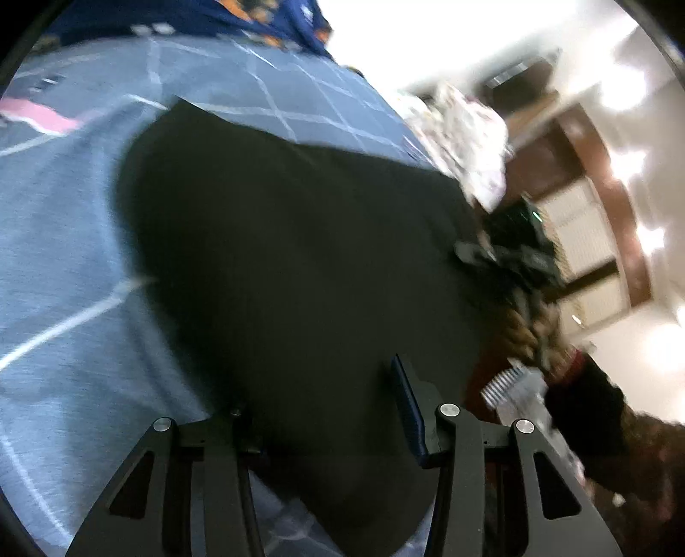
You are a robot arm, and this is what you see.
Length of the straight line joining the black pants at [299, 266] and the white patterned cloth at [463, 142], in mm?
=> 1020
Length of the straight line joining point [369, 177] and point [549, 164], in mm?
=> 3697
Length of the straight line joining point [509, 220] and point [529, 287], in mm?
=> 87
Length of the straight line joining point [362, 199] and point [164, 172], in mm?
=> 139
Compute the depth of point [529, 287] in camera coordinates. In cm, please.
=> 24.7
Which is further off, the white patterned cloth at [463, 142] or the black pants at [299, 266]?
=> white patterned cloth
